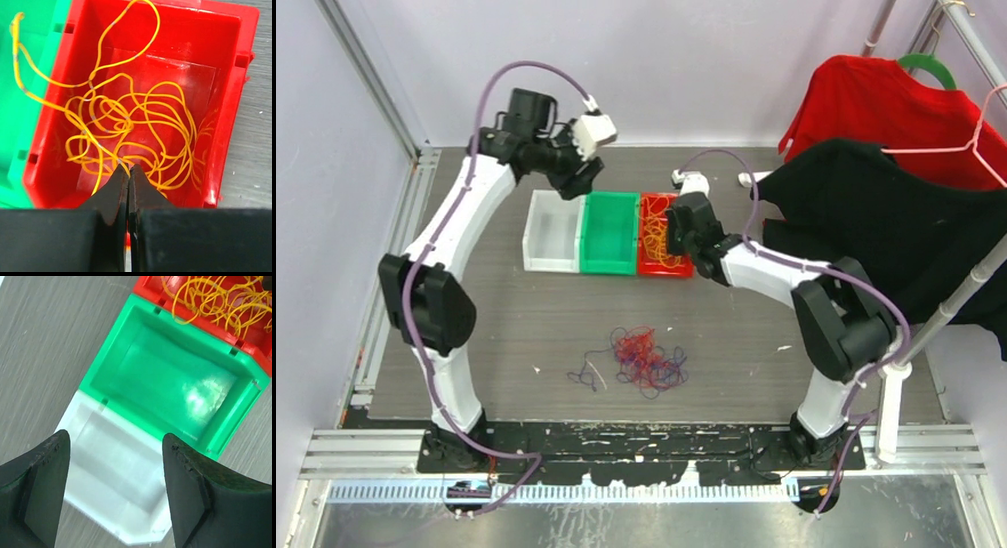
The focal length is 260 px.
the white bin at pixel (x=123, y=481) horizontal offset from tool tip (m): right by 0.008
